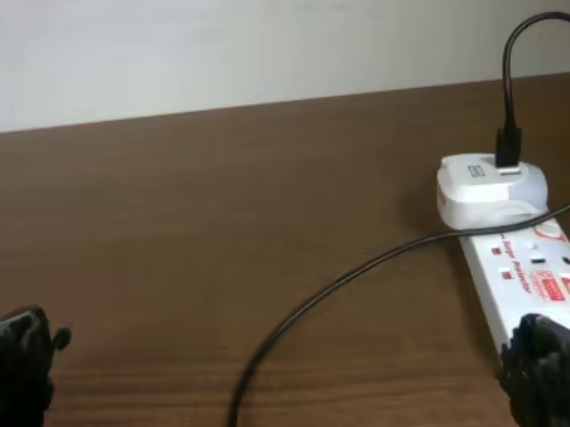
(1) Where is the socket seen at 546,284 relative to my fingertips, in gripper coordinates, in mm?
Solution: Move 154 millimetres right, 116 millimetres down and 158 millimetres forward.
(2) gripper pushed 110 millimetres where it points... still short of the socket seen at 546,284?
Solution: Yes.
